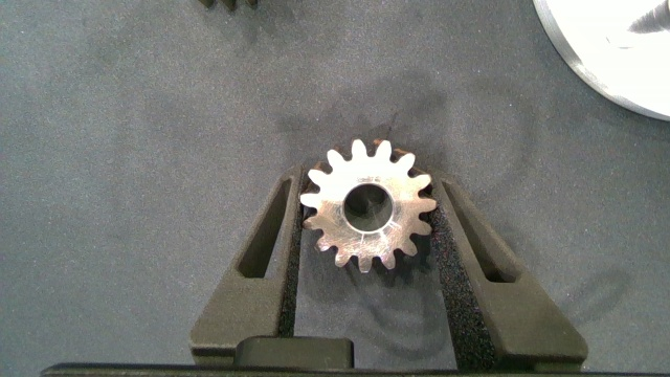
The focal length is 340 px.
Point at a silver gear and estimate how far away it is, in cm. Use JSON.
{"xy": [366, 171], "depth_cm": 10.8}
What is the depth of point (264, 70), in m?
0.122
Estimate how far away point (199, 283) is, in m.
0.137
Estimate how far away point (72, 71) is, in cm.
12.4
